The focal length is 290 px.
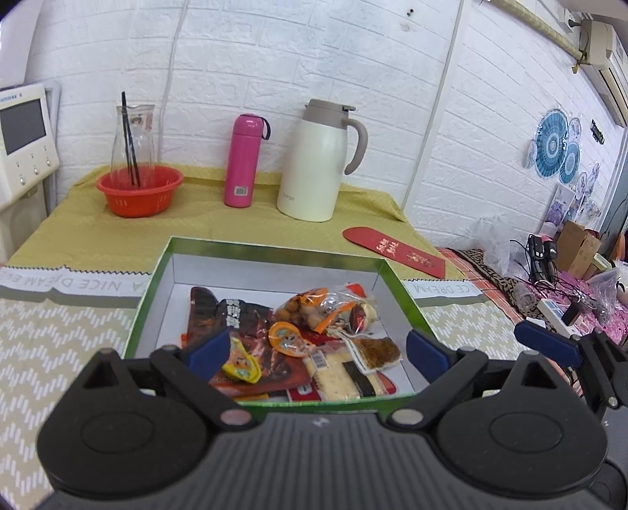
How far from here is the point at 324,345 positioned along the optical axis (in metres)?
0.279

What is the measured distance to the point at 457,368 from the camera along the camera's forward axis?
81mm

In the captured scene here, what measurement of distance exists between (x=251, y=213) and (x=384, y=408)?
491 mm

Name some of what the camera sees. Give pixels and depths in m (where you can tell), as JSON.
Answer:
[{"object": "jug", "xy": [314, 165], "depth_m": 0.572}, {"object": "mat", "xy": [59, 334]}, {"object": "basket", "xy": [140, 192], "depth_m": 0.417}, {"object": "flask", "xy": [243, 161], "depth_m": 0.558}, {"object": "box", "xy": [157, 271], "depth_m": 0.257}, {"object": "envelope", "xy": [395, 252], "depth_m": 0.581}]

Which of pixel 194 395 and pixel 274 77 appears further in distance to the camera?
pixel 274 77

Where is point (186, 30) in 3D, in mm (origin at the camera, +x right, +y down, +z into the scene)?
(-289, -486, 419)

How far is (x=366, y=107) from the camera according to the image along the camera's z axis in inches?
25.26

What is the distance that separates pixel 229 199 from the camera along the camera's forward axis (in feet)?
1.945

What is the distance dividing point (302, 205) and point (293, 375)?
0.429m

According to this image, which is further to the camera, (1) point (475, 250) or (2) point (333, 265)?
(1) point (475, 250)

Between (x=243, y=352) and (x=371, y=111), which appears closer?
(x=243, y=352)

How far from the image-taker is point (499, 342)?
15.65 inches

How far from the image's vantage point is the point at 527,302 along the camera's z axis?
0.706 metres

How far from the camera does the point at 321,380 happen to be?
0.239m

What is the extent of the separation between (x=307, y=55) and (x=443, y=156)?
1.567 feet

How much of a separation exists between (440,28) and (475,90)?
0.719 feet

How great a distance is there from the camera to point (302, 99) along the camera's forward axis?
589 mm

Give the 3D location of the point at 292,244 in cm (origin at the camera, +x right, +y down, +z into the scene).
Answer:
(-5.7, -2.9, 52.1)
